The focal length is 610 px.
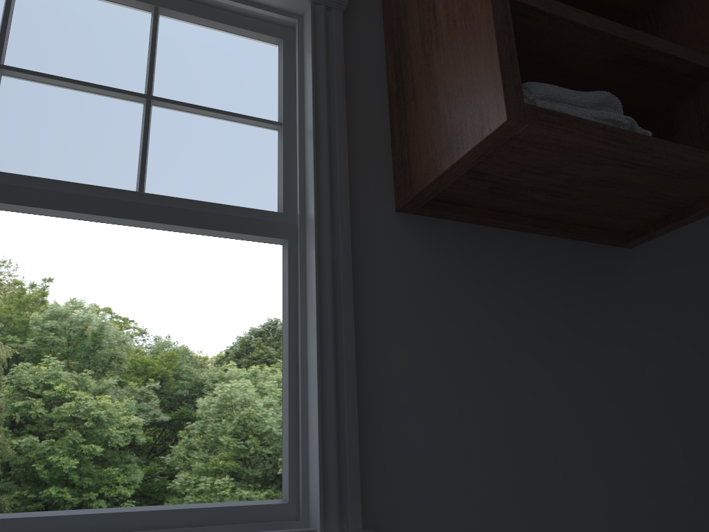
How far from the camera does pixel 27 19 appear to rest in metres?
2.85

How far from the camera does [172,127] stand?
2966mm

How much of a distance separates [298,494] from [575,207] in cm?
80

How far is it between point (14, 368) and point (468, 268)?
12921 millimetres

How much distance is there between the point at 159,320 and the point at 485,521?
1322cm

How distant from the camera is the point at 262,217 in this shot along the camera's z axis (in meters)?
1.18

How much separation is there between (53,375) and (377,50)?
42.0 ft

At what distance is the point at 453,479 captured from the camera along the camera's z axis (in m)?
1.10

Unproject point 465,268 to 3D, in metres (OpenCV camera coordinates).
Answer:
(0.23, 0.00, 1.26)

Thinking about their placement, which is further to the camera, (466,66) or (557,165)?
(557,165)

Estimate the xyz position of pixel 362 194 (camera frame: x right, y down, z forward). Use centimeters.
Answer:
(2, -14, 121)

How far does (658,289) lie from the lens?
1.49 m

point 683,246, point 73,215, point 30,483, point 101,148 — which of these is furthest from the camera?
point 30,483

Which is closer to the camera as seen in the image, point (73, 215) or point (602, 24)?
point (73, 215)

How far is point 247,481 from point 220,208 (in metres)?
12.3

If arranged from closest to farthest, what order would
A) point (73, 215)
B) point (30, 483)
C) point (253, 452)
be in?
point (73, 215)
point (30, 483)
point (253, 452)

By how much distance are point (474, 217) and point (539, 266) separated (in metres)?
0.20

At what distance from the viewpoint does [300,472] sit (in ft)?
3.34

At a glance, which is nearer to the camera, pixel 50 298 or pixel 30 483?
pixel 30 483

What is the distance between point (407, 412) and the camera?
110 cm

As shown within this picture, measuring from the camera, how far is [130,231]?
14072 millimetres

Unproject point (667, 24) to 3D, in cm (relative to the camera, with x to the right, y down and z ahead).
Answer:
(72, -56, 141)

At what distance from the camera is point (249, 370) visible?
13505 mm
